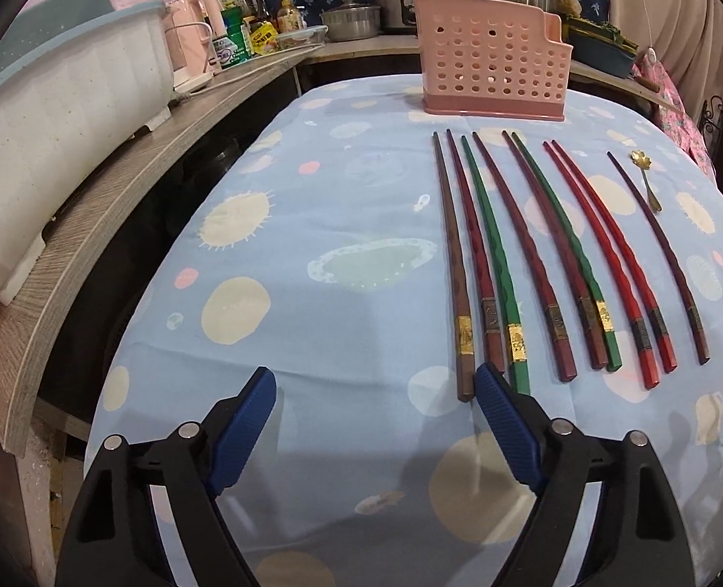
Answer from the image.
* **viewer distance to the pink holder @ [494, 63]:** 23.0 centimeters
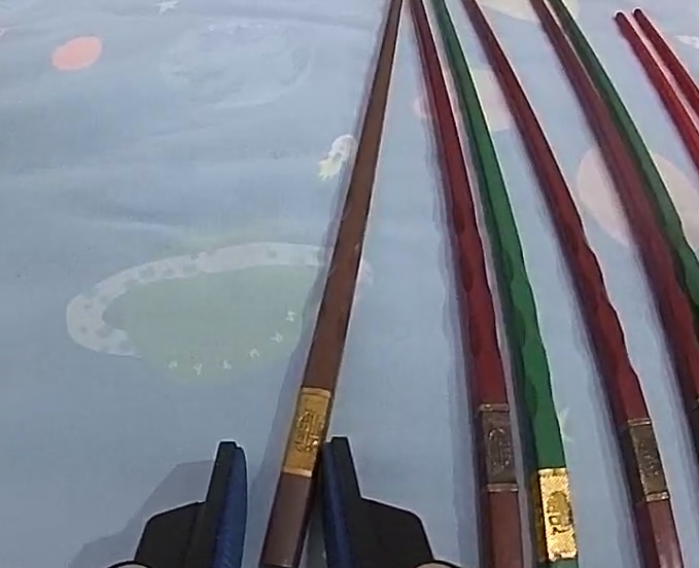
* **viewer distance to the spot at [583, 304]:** 15.8 centimeters
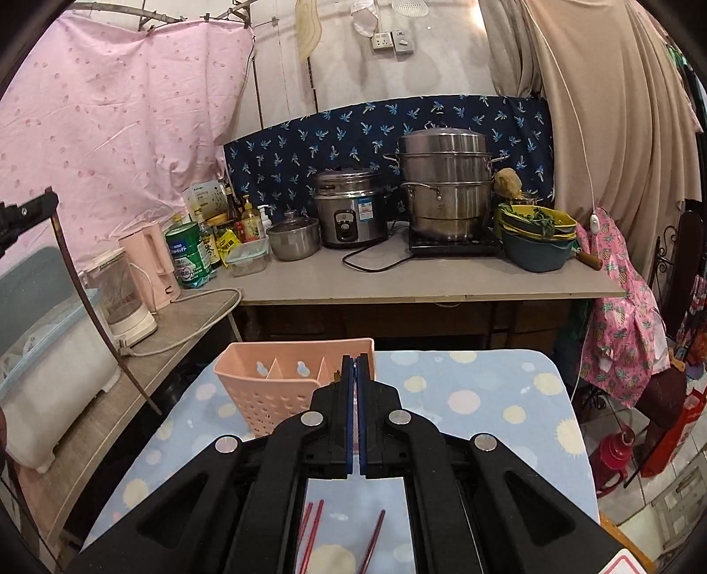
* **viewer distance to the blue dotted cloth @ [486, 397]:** 36.4 centimeters
